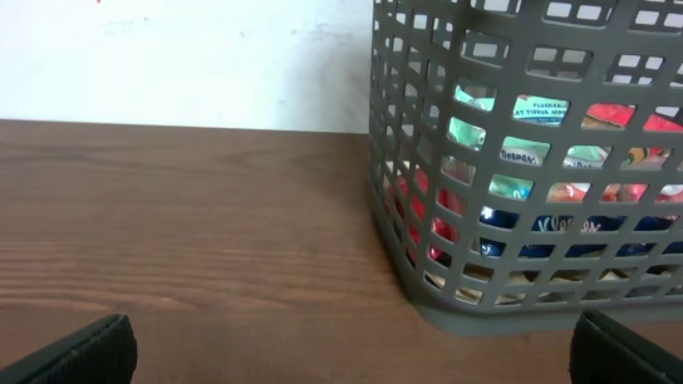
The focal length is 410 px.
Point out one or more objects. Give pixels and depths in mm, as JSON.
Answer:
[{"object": "plain white wall", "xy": [176, 44], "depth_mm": 528}]

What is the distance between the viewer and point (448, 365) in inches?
11.42

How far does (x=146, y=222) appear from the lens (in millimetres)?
391

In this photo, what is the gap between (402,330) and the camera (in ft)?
1.03

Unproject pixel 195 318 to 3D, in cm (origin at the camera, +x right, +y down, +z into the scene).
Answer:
(-11.0, 9.5, 30.0)

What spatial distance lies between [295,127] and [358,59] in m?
0.13

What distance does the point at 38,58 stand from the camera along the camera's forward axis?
20.24 inches

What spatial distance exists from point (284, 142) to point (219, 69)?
0.13 m

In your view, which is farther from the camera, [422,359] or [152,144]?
[152,144]

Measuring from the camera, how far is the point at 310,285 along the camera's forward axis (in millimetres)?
344

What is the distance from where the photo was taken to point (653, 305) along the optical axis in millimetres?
340

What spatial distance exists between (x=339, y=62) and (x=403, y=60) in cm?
30.1

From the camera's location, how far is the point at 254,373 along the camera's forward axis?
0.27 metres

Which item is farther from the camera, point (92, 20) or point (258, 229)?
point (92, 20)

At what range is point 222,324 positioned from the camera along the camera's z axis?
29.9 cm

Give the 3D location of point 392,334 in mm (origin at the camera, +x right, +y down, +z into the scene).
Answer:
(38, 108, 309)

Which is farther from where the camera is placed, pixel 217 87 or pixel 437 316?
pixel 217 87

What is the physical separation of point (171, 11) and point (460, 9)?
0.43 m
